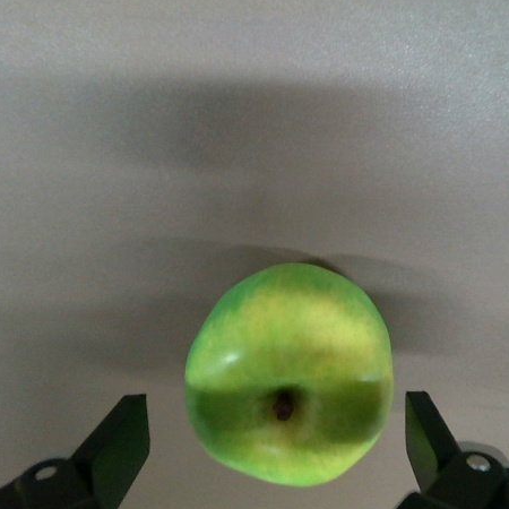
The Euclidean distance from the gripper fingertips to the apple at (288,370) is 25 mm.
